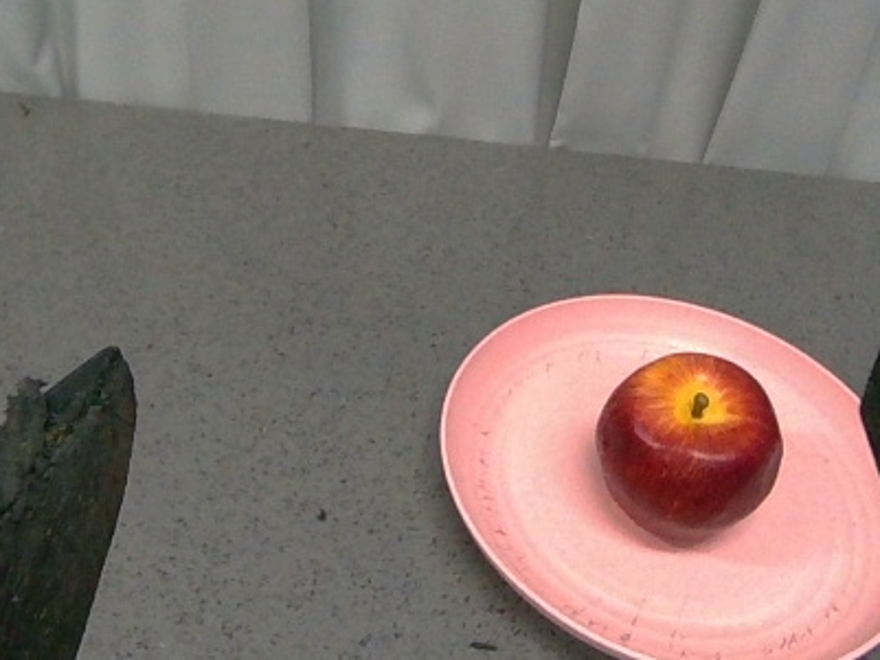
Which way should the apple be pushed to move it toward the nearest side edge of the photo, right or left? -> right
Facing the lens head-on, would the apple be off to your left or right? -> left
